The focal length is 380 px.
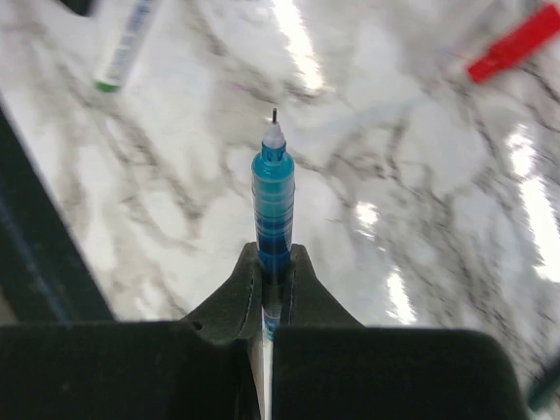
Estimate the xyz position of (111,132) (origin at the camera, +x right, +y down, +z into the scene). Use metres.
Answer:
(-0.103, -0.048, 0.235)

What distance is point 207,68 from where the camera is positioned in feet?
0.64

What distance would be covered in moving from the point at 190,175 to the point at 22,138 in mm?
138

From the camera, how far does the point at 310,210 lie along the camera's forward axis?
201 millimetres

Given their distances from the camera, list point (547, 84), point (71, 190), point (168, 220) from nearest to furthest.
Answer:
1. point (547, 84)
2. point (168, 220)
3. point (71, 190)

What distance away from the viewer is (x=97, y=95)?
0.23 metres

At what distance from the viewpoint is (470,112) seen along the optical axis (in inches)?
6.11

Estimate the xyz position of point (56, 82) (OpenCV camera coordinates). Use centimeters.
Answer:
(-13.9, -7.9, 23.9)

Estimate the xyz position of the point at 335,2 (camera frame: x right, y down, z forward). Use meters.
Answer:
(0.024, -0.089, 0.161)

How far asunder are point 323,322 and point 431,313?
0.457 ft

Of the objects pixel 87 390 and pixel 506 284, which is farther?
pixel 506 284

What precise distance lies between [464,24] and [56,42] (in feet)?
0.73

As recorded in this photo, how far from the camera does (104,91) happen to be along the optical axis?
8.90 inches

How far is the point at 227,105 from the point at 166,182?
65mm

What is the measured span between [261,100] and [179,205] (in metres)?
0.09

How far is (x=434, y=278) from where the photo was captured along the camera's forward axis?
187 mm

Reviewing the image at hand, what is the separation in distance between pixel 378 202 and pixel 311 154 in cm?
4.0

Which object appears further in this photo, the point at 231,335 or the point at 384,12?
the point at 384,12

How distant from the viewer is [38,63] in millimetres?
239

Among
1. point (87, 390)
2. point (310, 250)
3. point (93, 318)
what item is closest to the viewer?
point (87, 390)

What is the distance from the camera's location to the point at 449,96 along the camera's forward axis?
0.513ft

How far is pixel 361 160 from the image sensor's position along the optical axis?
18.1 centimetres

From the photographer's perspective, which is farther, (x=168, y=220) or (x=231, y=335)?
(x=168, y=220)
